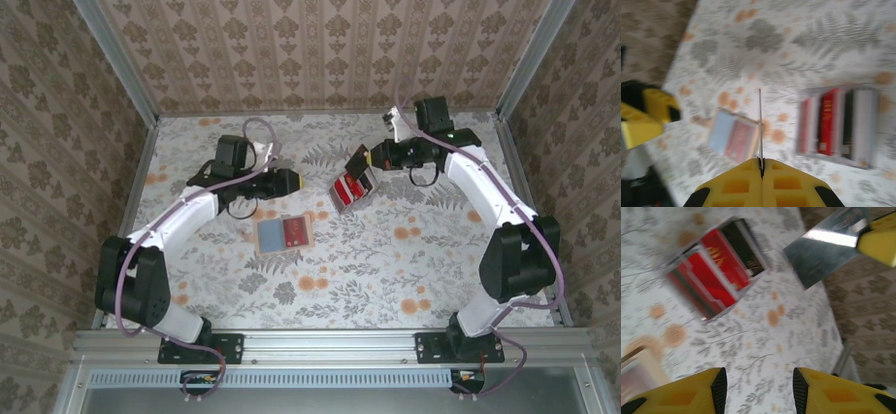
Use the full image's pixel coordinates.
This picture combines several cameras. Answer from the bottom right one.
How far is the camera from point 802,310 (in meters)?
0.52

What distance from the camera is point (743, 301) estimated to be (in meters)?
0.36

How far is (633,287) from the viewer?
220mm

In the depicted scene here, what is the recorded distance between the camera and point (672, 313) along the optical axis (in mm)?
250

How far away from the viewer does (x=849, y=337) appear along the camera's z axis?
0.75 m

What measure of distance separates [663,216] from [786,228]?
0.37m

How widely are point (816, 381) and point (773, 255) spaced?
424 mm

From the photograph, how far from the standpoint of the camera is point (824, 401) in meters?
0.06

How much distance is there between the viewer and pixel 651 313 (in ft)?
0.76

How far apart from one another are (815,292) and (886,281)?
237 mm

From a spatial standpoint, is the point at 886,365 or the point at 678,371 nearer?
the point at 678,371

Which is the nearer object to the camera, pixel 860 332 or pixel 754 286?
pixel 754 286

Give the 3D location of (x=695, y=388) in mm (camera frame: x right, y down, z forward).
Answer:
(-24, 30, 71)

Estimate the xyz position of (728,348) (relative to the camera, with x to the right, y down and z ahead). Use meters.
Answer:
(-0.049, 0.063, 0.310)

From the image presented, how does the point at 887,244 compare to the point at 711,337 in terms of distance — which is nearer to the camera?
the point at 887,244

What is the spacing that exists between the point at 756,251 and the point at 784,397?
0.976 feet

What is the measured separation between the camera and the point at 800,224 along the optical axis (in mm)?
625
